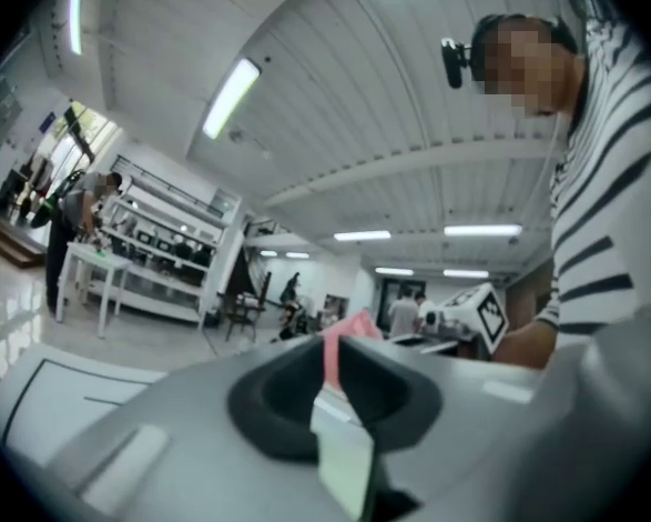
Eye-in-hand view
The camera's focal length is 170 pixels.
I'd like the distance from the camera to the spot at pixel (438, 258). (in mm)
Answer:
4149
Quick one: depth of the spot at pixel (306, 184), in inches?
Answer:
101.0
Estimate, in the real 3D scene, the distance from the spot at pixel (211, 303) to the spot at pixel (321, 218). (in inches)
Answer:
114.7
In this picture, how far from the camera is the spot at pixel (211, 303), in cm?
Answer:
273.7
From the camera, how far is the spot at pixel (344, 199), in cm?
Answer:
291.0
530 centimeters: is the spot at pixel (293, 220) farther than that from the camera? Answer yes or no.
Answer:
no
